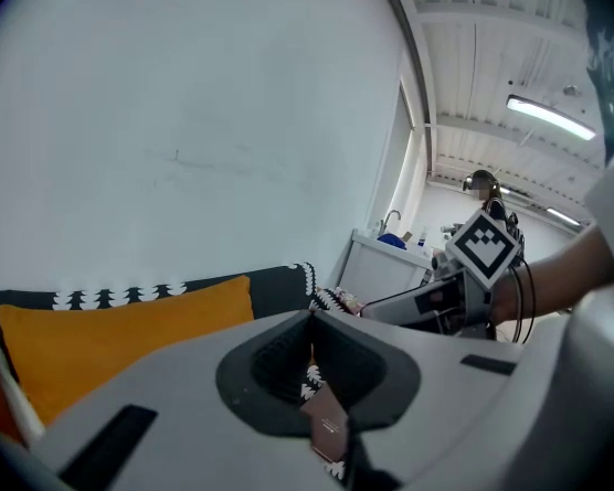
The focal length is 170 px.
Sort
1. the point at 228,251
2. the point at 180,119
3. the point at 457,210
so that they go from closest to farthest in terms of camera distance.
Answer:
the point at 180,119 → the point at 228,251 → the point at 457,210

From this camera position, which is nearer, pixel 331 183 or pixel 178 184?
pixel 178 184

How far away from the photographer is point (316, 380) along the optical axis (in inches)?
18.34

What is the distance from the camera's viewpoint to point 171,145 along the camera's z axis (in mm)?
240

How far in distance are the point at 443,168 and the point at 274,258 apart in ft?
17.181

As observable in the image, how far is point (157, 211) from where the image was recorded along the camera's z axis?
0.268 meters

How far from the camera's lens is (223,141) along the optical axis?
315mm

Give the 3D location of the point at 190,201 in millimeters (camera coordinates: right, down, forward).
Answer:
(-257, -94, 315)

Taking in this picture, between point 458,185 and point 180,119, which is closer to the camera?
point 180,119

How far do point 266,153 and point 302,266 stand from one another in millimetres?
434

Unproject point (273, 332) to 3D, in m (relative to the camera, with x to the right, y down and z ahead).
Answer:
(-0.016, 0.043, 0.077)

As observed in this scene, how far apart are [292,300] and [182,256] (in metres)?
0.385

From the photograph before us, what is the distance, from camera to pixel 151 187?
243 mm

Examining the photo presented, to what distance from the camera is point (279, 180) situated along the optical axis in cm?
47.9

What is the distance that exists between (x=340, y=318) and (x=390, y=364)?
0.151 feet

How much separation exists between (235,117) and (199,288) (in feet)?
1.399

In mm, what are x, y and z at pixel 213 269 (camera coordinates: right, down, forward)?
(-253, 69, 419)

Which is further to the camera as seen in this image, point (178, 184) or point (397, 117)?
point (397, 117)

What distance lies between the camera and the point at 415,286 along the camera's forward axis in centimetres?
86.0

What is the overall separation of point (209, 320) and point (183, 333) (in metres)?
0.054

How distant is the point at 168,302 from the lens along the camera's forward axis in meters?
0.244

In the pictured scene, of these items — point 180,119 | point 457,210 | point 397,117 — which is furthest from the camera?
point 457,210

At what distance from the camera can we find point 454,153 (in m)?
2.792
